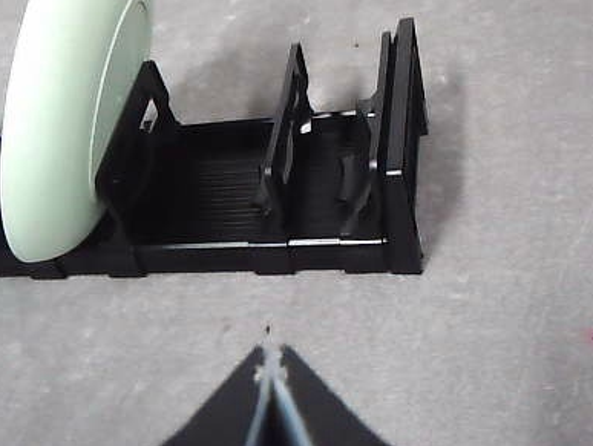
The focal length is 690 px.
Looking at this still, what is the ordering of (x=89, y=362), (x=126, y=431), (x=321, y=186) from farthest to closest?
1. (x=321, y=186)
2. (x=89, y=362)
3. (x=126, y=431)

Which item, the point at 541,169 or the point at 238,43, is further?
the point at 238,43

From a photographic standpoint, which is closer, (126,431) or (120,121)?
(126,431)

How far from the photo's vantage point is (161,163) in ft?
1.483

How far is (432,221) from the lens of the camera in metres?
0.393

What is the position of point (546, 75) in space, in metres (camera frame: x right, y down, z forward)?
(0.157, -0.093, 0.443)

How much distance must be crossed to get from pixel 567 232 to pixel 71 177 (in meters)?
0.253

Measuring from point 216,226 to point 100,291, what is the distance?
8.2 cm

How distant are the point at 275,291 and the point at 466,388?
11.7cm

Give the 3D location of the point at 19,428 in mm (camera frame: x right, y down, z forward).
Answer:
(-150, 111, 368)

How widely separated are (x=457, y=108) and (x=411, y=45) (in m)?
0.084

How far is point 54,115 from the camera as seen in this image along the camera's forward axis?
0.294 meters

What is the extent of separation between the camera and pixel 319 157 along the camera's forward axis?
433mm

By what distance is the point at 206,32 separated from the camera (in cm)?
57.1

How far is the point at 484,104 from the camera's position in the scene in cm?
44.0

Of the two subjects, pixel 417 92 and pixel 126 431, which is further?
pixel 417 92

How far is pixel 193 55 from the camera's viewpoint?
0.556 metres

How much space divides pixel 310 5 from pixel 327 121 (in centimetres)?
16.4

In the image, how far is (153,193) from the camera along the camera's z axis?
0.439 metres

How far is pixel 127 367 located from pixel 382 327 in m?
0.141

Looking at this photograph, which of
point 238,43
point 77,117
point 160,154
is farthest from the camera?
point 238,43

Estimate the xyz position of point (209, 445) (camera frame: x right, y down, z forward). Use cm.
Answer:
(-1.1, 2.9, 9.0)

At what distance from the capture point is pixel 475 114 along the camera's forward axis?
438mm
